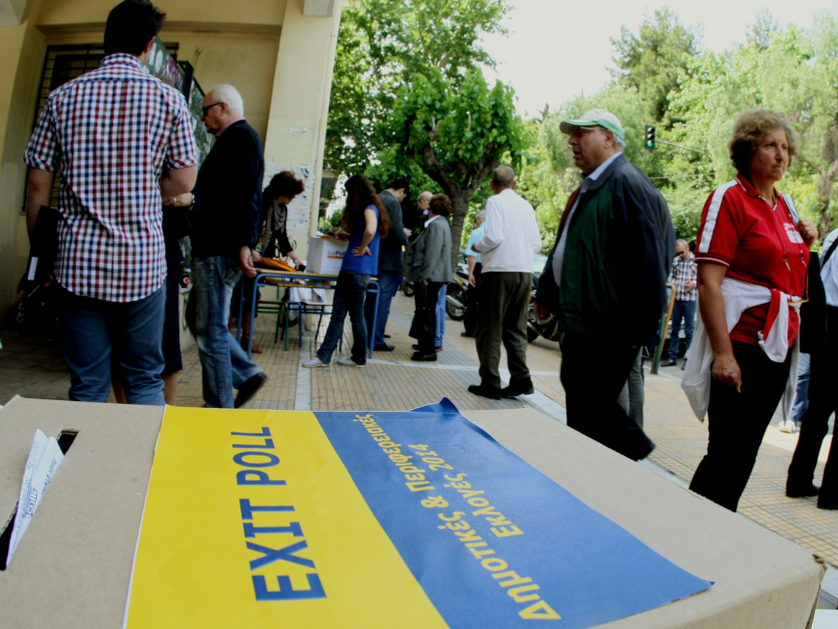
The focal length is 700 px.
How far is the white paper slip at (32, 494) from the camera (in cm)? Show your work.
Edges: (47, 435), (8, 566)
Real size ≈ 14.5 cm
Size in pixels = √((47 - 8)² + (566 - 435)²) = 137 px
Distance from the camera = focal length · real size / size in pixels = 700 · 14.5 / 137 = 74.1 cm
